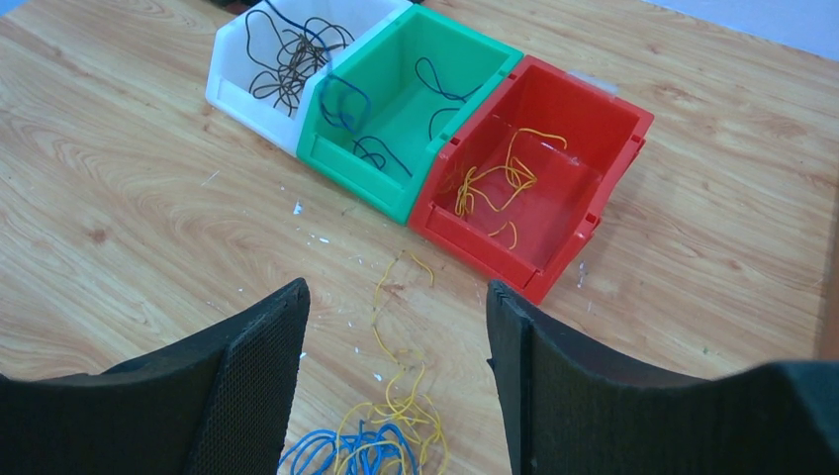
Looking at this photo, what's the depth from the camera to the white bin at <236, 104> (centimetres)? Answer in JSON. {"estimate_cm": 39.3}
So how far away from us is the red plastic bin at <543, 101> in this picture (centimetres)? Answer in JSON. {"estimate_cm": 38.4}
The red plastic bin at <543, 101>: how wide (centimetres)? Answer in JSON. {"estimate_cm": 12.0}
